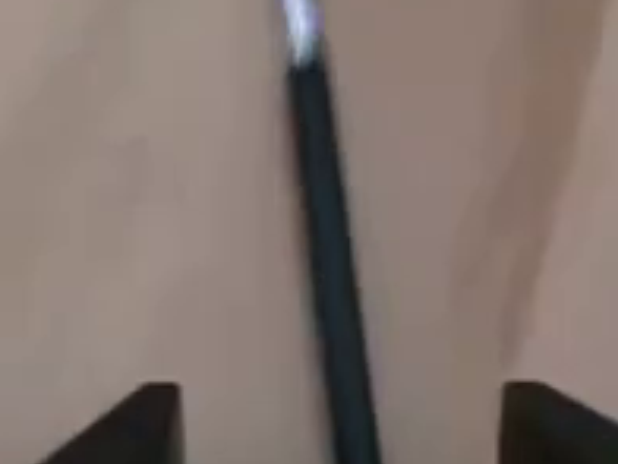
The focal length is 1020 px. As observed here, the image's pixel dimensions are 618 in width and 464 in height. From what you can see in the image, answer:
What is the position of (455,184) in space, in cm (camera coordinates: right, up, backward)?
(2.0, 0.6, -14.3)

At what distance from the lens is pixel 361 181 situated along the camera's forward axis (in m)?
0.139

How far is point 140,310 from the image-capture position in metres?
0.123

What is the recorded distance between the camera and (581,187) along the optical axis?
14.8cm

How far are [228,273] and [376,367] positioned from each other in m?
0.022

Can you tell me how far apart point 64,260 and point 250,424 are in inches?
1.18

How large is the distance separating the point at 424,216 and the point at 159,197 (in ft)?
0.117

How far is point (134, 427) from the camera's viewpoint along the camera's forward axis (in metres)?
0.092

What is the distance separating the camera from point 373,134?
14.3cm

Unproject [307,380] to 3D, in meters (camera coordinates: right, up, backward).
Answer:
(0.000, -0.018, -0.124)

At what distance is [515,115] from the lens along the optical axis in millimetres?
151

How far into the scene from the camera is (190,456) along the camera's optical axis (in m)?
0.116

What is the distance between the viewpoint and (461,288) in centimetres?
13.5

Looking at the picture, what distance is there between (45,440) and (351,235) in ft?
0.155

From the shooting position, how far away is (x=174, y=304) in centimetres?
12.4

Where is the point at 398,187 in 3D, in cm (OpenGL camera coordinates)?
(1.2, 0.6, -14.0)
